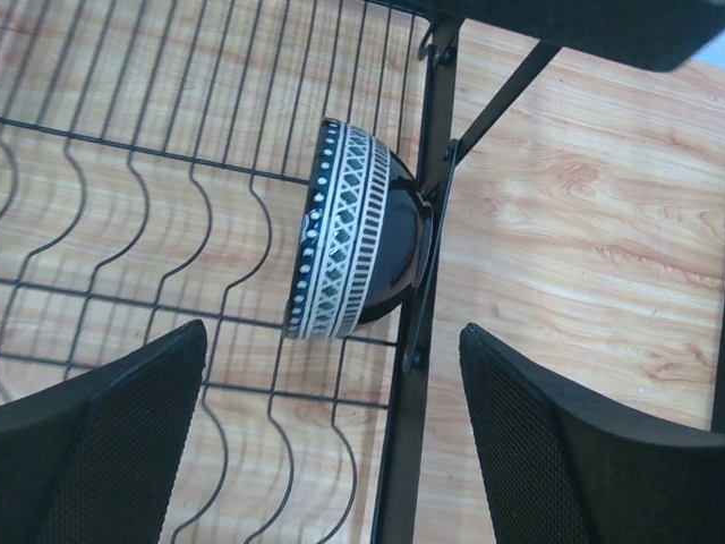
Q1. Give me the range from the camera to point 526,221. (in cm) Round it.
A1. 36 centimeters

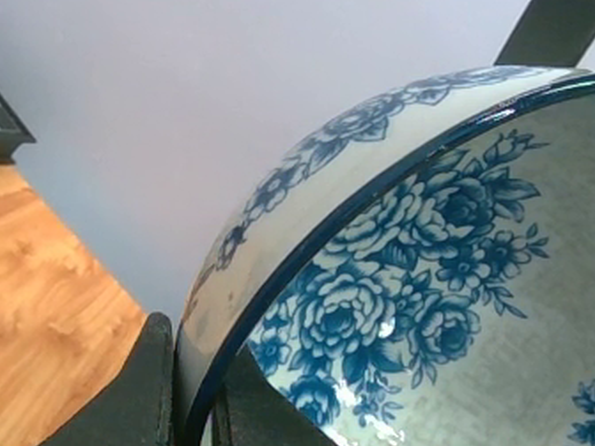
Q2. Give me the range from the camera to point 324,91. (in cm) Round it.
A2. 80 centimeters

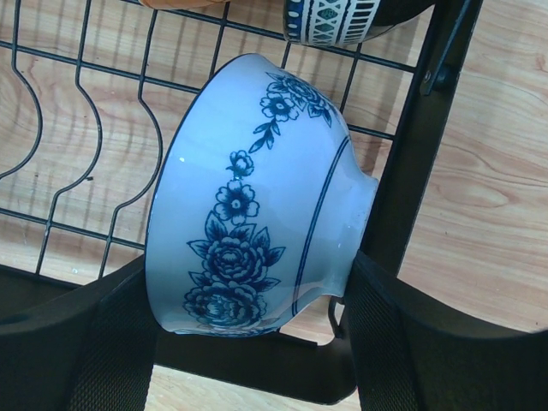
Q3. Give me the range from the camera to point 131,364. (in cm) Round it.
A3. 10 centimeters

